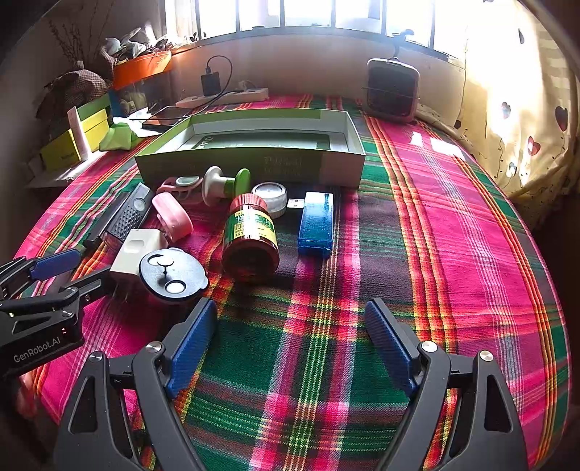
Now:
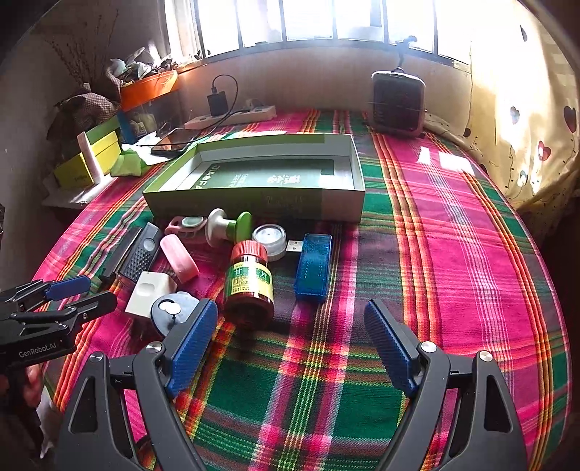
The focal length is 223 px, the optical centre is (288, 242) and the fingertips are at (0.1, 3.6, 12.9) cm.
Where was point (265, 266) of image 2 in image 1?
[267, 215]
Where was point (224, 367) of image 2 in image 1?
[220, 328]
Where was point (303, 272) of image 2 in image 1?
[307, 226]
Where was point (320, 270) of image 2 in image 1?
[324, 224]
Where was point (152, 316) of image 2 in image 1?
[140, 273]
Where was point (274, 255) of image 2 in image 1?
[275, 212]
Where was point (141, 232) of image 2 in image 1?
[131, 193]
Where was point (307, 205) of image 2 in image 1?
[307, 168]
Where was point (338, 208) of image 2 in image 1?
[337, 172]
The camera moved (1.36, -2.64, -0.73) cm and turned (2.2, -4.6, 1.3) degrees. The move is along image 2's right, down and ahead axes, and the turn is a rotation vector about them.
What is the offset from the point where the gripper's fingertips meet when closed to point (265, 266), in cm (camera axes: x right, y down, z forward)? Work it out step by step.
Same point in image 1: (267, 215)
Lens distortion: small
Without the rotation = (267, 215) rotated by (-2.2, 4.6, -1.3) degrees = (285, 224)
Shift in y = 224 - 266 = -42 px
Pixels from centre = 224 - 242 = -18 px
Depth = (focal length * move down - pixels from centre * move ahead) / shift = (223 * (-2.64) - (-18) * (-0.73)) / (-42) = (-588.72 - 13.14) / (-42) = -601.86 / (-42) = 14.3 cm
Right of the camera = (x - centre x) * depth / focal length = (265 - 288) * 14.3 / 223 = -1.5 cm
Down from the camera = (y - centre y) * depth / focal length = (266 - 242) * 14.3 / 223 = 1.5 cm
From the fingertips = (right, down, depth) - fingertips = (-1.5, 1.5, 14.3) - (0.1, 3.6, 12.9) = (-1.6, -2.1, 1.4) cm
Between the fingers? no
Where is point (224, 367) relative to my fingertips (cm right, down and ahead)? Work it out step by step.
Same point in image 1: (220, 328)
Lens distortion: too large to triangulate
Estimated depth: about 12.1 cm
Right of the camera: about -4.1 cm
Down from the camera: about 7.8 cm
From the fingertips = (right, down, depth) - fingertips = (-4.1, 7.8, 12.1) - (0.1, 3.6, 12.9) = (-4.2, 4.2, -0.8) cm
Between the fingers? no
